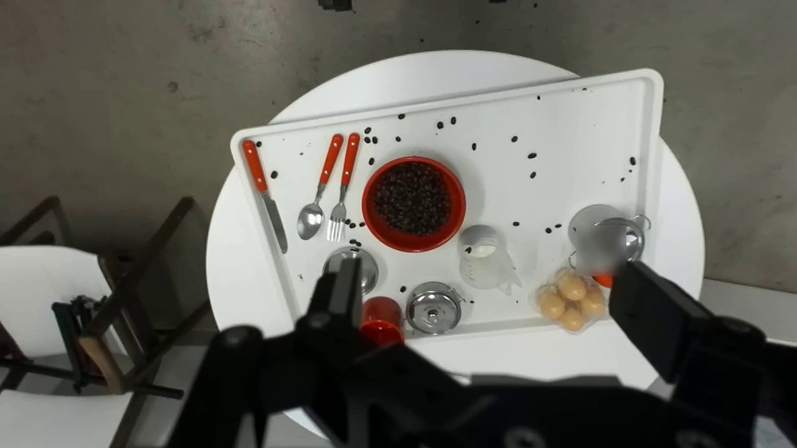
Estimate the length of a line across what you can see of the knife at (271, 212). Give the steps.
Physical span ≈ 21.4 cm
Opposite edges: (246, 140), (286, 252)
Apparent span = √((286 - 246)² + (252 - 140)²) = 119 px
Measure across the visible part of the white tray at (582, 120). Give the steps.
Physical span ≈ 66.7 cm
Opposite edges: (263, 248), (658, 187)
Apparent span = √((658 - 263)² + (248 - 187)²) = 400 px
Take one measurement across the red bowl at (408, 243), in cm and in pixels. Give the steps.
Physical span ≈ 16.6 cm
Opposite edges: (362, 204), (465, 204)
Apparent span = 465 - 362 = 103 px
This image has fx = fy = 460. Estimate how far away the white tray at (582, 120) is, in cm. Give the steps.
Distance = focal length × physical span / apparent span = 460 × 66.7 / 400 = 76.7 cm
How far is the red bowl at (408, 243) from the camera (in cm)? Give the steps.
Distance = focal length × physical span / apparent span = 460 × 16.6 / 103 = 74.1 cm
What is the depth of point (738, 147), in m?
1.579
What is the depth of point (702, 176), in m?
1.636
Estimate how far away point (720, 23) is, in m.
1.421
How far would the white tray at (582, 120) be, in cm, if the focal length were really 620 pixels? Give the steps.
Distance = focal length × physical span / apparent span = 620 × 66.7 / 400 = 103.4 cm
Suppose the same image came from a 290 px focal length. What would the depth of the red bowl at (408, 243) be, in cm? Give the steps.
Distance = focal length × physical span / apparent span = 290 × 16.6 / 103 = 46.7 cm
